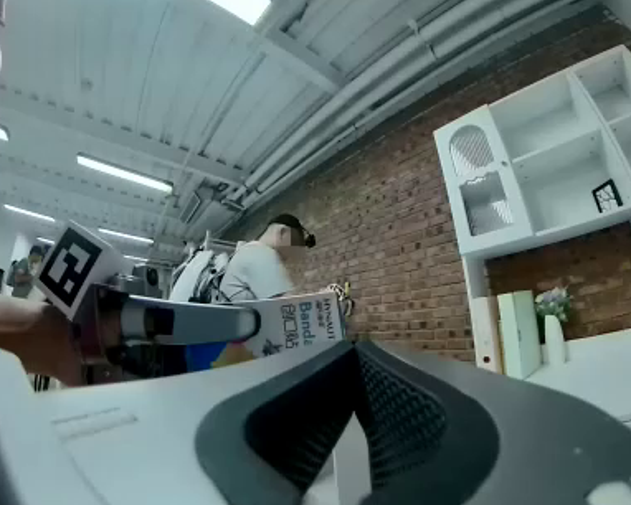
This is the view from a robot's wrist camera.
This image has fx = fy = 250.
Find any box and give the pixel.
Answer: (284, 325)
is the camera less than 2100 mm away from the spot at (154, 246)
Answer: no
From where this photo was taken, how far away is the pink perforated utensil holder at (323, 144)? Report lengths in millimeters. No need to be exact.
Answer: not visible
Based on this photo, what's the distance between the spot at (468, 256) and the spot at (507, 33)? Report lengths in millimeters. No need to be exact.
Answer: 1479
